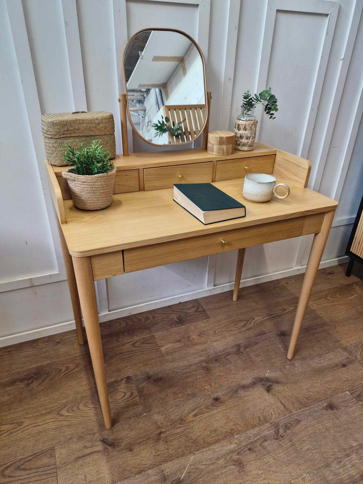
The span of the green hardcover book at column 207, row 202 along its longest direction is 0.8 feet.
The width across the ceramic mug at column 262, row 187 works out to 0.3 feet.
The real-world width of the mirror glass at column 165, row 86 is close to 1.0 feet.
